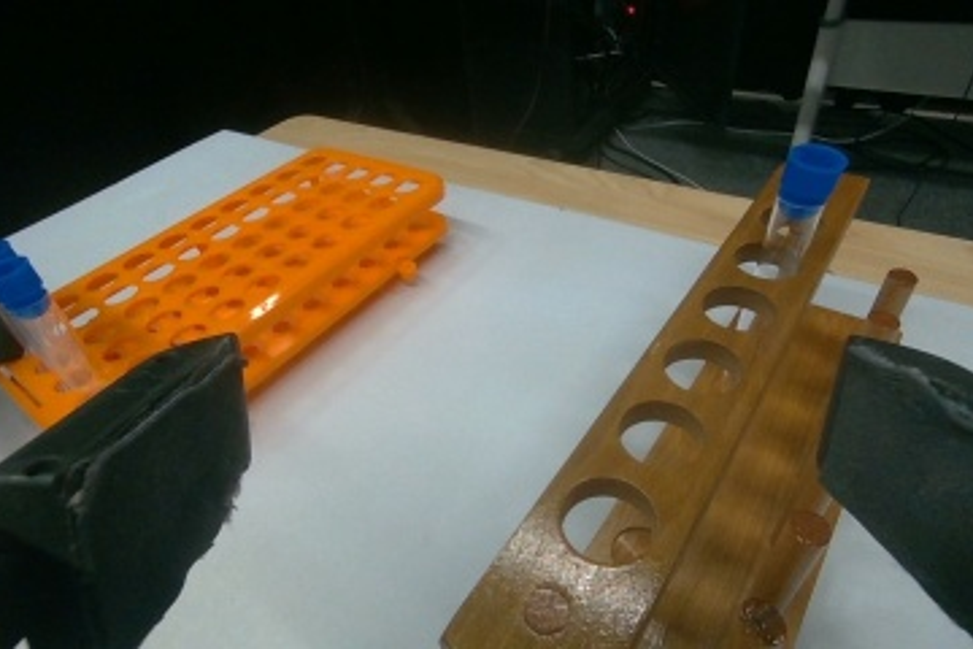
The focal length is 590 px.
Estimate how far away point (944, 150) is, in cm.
159.9
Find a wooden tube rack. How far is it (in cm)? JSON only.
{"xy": [647, 585], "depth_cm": 12.8}
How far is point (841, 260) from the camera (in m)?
0.363
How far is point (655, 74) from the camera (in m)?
2.055
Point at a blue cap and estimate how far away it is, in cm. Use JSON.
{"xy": [817, 160], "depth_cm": 17.7}
